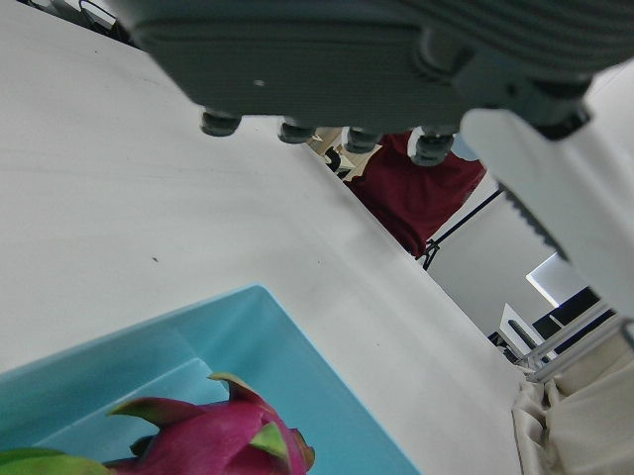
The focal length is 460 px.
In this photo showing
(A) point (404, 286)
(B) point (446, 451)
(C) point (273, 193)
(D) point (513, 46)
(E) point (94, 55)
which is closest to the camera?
(D) point (513, 46)

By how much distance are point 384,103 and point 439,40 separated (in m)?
0.02

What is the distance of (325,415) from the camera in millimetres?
370

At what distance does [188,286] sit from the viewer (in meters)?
0.51

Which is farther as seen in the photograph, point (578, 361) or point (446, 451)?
point (578, 361)

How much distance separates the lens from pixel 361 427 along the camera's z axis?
35.9 centimetres

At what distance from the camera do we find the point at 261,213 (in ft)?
2.54

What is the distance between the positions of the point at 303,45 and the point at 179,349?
1.053 feet

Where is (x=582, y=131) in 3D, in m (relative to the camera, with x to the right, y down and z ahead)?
(0.047, -0.018, 0.081)

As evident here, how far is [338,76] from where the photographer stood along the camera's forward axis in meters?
0.09

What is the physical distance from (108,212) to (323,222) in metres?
0.53

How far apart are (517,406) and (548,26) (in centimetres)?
105.3

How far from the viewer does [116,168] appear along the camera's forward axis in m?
0.57

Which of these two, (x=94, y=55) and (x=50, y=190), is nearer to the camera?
(x=50, y=190)

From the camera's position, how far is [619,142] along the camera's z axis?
0.09m

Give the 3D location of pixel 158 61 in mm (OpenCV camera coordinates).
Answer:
(-31, -34, 89)

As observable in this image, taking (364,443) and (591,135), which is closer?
(591,135)

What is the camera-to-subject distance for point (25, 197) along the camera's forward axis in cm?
43.3

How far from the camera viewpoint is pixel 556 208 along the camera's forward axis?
0.294 feet

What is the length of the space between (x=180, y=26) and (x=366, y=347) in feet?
2.13

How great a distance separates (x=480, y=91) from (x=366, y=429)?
0.33 m

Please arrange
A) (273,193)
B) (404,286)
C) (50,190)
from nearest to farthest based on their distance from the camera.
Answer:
(50,190) → (273,193) → (404,286)

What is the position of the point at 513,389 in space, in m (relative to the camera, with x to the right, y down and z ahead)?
(0.463, 0.366, 1.086)
